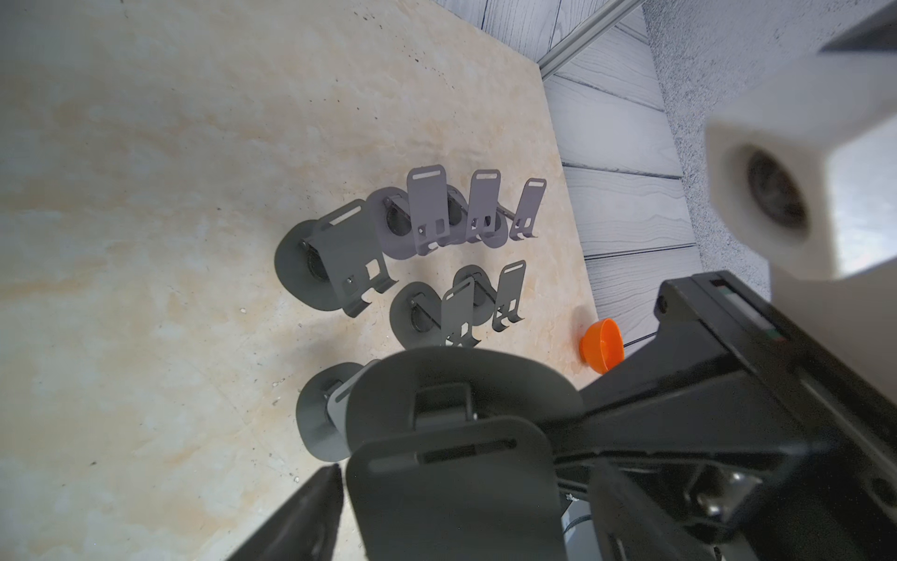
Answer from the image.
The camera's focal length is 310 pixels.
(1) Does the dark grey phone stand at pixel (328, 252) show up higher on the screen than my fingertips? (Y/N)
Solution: Y.
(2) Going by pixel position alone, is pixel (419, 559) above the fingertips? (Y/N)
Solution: N.
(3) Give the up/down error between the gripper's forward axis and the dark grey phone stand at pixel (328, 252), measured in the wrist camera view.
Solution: Up by 0.5 centimeters.
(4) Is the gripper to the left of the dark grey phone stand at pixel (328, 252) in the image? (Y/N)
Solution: N.
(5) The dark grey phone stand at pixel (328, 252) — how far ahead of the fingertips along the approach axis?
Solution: 17.7 centimeters.
